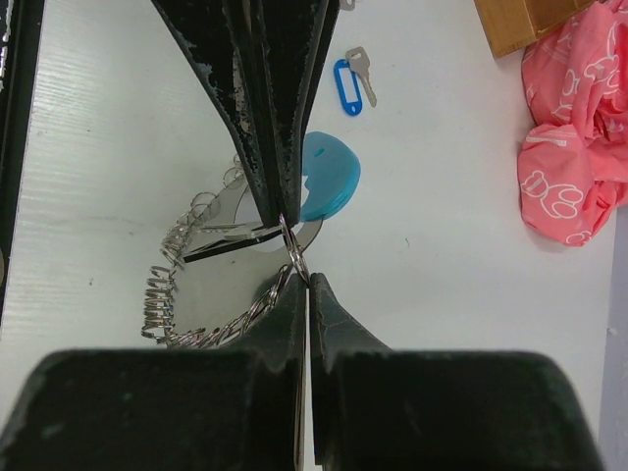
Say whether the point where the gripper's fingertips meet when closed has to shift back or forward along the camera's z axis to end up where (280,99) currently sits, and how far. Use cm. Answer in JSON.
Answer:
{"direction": "back", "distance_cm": 5.6}

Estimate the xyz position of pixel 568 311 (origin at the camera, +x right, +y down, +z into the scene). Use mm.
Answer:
(336, 99, 500)

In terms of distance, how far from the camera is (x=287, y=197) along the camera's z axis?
0.117m

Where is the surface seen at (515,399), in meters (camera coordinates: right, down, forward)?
(0.017, 0.013, 0.031)

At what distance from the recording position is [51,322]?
0.238 metres

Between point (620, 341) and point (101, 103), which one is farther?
point (620, 341)

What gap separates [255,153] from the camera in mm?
104

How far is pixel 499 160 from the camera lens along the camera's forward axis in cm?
42.9

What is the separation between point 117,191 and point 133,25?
0.113 metres

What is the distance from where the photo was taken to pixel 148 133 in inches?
10.29

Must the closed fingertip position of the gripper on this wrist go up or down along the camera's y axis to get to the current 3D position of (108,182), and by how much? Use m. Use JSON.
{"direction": "up", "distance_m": 0.053}

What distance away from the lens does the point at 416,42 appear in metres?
0.369

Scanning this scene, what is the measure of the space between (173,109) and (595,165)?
48.1 cm

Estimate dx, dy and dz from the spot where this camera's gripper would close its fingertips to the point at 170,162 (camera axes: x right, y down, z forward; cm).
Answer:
(-9.9, -6.9, 11.9)

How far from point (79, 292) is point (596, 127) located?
55.2 centimetres

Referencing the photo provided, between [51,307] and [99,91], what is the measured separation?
0.141m

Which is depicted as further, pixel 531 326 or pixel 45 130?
pixel 531 326

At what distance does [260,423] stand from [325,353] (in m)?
0.033

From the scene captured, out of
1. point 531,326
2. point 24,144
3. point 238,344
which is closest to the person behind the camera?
point 238,344

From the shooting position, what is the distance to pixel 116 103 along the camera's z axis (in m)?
0.252

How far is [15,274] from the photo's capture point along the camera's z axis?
0.751ft

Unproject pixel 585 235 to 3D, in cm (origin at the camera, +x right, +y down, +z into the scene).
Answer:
(31.3, -0.1, 43.7)

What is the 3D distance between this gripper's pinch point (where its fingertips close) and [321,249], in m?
0.176

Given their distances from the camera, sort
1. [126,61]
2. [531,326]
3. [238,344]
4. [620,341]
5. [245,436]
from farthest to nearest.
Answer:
[620,341]
[531,326]
[126,61]
[238,344]
[245,436]

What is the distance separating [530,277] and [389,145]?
0.256 metres

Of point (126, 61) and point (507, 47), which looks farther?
point (507, 47)

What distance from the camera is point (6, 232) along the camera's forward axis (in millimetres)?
227
